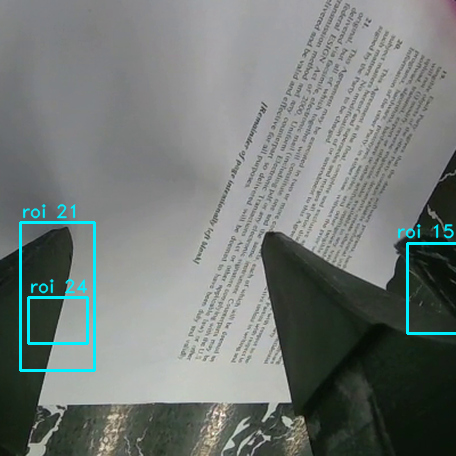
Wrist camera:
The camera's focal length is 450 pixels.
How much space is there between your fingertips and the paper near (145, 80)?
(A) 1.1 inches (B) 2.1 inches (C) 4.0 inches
(B) 2.1 inches
